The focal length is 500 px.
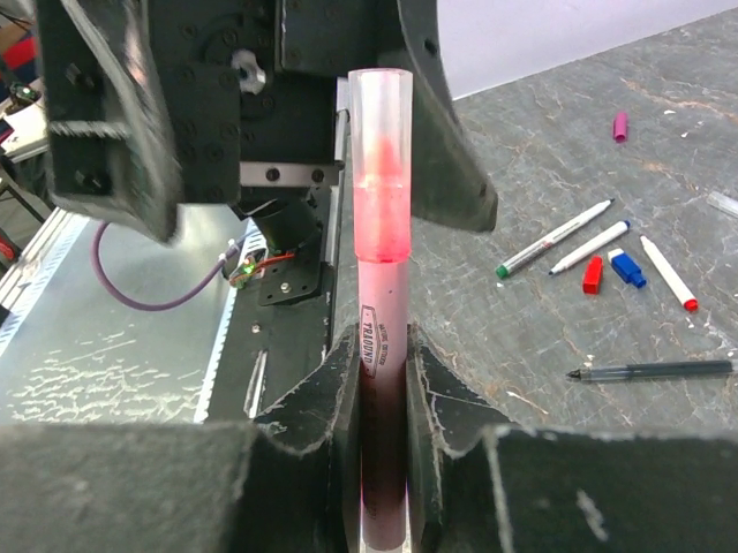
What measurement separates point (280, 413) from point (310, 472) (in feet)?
0.11

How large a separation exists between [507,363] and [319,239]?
271 mm

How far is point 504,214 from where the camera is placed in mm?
501

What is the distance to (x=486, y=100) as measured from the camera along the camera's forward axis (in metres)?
0.67

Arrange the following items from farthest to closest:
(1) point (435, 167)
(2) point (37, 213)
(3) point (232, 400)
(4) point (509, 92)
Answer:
1. (2) point (37, 213)
2. (4) point (509, 92)
3. (3) point (232, 400)
4. (1) point (435, 167)

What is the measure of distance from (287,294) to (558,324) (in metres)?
0.27

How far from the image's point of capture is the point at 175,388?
49.5 centimetres

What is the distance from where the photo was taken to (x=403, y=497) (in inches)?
4.61

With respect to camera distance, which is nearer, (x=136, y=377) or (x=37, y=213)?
(x=136, y=377)

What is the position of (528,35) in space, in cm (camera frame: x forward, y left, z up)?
(71.2, -23.3, 35.1)

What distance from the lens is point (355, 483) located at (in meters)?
0.11

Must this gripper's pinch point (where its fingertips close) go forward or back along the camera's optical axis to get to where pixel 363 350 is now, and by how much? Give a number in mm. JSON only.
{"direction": "back", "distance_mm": 36}

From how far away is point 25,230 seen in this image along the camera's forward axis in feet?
9.36

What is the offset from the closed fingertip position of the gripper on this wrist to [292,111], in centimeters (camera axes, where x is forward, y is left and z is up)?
(6.1, 3.7, 8.6)

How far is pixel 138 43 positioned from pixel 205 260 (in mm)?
532

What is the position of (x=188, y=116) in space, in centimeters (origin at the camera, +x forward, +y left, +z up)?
(17.7, 6.3, 5.6)

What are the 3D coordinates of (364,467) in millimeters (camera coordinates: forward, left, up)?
(116, 1, -44)

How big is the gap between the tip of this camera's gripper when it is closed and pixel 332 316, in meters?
0.35

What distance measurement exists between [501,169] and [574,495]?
1.830 feet

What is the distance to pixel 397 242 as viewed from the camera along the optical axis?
10.7 centimetres

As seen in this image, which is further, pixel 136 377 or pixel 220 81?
pixel 136 377

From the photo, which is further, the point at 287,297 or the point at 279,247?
the point at 279,247

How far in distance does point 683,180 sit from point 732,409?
0.23 metres

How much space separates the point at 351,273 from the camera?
1.724 feet

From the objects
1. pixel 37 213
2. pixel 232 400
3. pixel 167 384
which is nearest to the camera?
pixel 232 400

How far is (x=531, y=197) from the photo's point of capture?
19.88 inches

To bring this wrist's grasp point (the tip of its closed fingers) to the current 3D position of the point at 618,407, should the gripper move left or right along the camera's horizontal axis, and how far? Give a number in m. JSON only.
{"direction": "right", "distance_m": 0.165}
